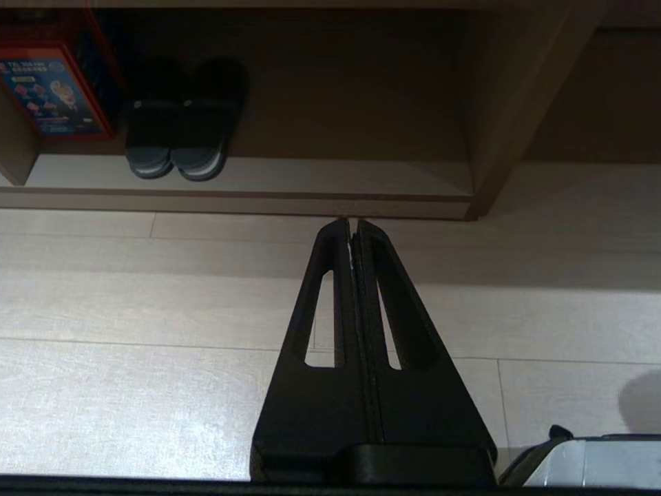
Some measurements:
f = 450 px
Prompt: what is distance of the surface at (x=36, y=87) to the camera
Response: 70.0 centimetres, roughly.

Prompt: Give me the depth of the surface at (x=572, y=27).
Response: The depth is 48.6 centimetres.

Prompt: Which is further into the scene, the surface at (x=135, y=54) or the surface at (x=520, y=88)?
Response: The surface at (x=135, y=54), it's more distant.

